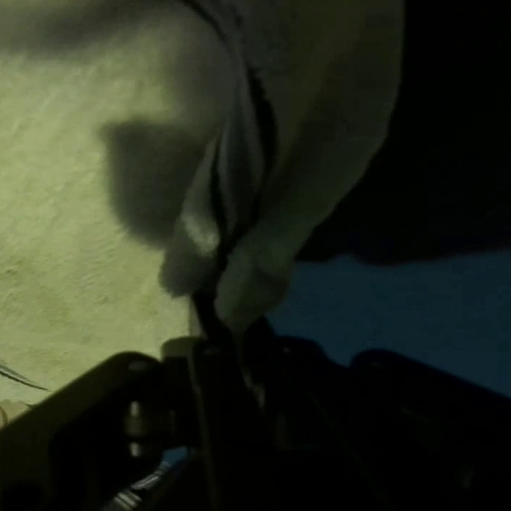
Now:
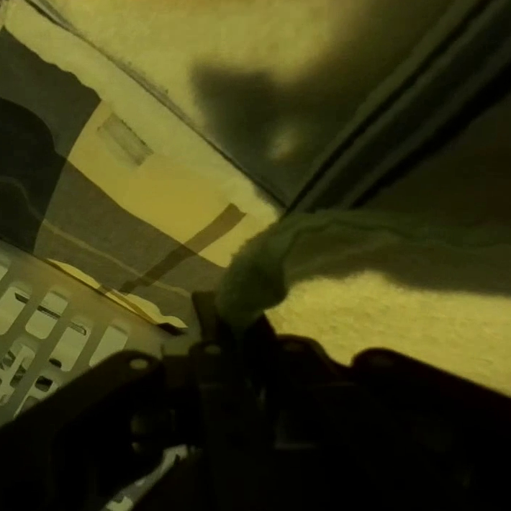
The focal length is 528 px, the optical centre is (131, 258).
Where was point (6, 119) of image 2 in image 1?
out of view
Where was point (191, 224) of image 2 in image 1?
out of view
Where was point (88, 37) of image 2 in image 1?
out of view
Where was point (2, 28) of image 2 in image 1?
out of view
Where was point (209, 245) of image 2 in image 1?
out of view
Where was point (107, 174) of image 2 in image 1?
out of view
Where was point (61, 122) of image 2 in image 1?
out of view
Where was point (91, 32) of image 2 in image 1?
out of view
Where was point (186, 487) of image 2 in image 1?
on the gripper
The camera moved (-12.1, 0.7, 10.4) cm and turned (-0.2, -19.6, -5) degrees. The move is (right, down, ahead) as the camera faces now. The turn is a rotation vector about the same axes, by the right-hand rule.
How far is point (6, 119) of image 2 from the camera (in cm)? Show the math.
In image 1: out of view, so can't triangulate
Depth by eye ~ 27.8 cm
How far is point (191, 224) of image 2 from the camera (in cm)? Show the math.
In image 1: out of view, so can't triangulate
Depth by eye ~ 26.0 cm
